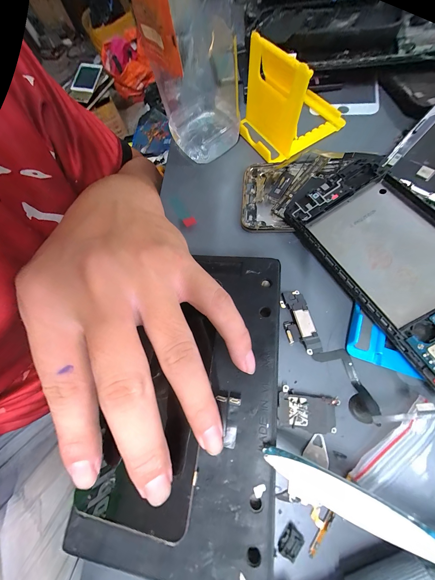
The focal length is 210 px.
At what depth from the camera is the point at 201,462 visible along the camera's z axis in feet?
0.38

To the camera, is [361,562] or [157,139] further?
[157,139]

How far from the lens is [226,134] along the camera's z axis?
0.21 meters

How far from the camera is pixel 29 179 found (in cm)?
19.4

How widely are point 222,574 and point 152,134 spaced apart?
94.1 cm

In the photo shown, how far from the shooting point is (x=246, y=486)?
0.11 meters

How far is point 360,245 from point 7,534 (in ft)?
1.81

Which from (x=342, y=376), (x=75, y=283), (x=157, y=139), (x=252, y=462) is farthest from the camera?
(x=157, y=139)

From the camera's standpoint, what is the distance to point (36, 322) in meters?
0.09

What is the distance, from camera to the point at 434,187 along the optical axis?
0.454ft

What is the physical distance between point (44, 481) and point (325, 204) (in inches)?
20.19

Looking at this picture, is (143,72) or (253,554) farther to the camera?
(143,72)

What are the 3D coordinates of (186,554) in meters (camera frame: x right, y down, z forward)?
(-0.015, 0.131, 0.102)

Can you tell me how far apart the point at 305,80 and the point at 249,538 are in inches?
10.94

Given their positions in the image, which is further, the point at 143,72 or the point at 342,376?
the point at 143,72

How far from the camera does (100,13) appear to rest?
145.3 cm

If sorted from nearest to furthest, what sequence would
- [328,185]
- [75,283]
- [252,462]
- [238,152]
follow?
[75,283]
[252,462]
[328,185]
[238,152]

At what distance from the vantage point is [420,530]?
9.1 centimetres

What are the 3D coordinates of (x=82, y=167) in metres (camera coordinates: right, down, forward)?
(-0.157, -0.143, 0.240)

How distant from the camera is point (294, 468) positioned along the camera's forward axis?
0.336ft

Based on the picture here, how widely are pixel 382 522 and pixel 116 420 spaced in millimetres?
127

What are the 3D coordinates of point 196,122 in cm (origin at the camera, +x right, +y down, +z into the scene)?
(-2.1, -16.7, 20.6)

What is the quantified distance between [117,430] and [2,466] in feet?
1.42
